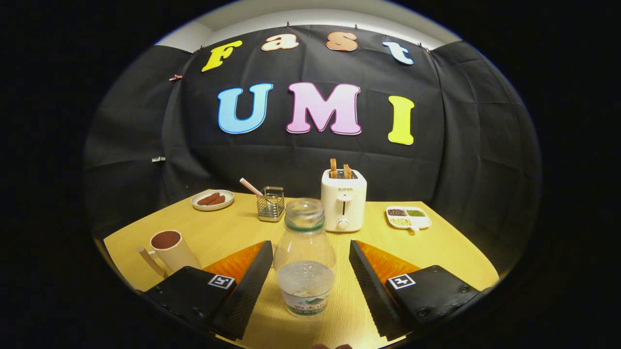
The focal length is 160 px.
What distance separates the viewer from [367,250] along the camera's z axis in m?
0.116

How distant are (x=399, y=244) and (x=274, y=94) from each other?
85.2 centimetres

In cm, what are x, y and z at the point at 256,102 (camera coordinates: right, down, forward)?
(-28.9, -44.9, 66.6)

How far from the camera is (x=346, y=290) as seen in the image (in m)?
0.207

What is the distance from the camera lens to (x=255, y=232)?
1.315ft

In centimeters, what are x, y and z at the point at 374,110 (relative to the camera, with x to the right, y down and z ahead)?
(28.8, -38.6, 64.8)

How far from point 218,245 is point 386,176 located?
2.471ft

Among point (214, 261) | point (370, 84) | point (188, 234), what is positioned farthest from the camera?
point (370, 84)

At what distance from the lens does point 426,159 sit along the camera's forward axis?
0.689 meters

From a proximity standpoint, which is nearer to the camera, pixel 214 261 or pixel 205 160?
pixel 214 261

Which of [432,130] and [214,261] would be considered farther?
[432,130]

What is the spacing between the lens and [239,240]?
355 mm

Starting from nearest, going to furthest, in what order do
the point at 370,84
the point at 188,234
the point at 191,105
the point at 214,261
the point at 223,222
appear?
the point at 214,261
the point at 188,234
the point at 223,222
the point at 370,84
the point at 191,105

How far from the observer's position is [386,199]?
2.468 ft

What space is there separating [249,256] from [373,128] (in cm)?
74.1

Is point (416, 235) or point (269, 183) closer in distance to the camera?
point (416, 235)

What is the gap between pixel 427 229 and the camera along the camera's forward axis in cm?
39.0

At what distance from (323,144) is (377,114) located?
31.4cm

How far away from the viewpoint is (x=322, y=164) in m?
0.725

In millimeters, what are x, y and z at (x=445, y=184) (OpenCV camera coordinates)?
(749, 24, 681)

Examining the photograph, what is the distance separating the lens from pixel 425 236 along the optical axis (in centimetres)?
35.5

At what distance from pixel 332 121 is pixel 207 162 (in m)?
0.734

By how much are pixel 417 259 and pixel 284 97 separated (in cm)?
86.6
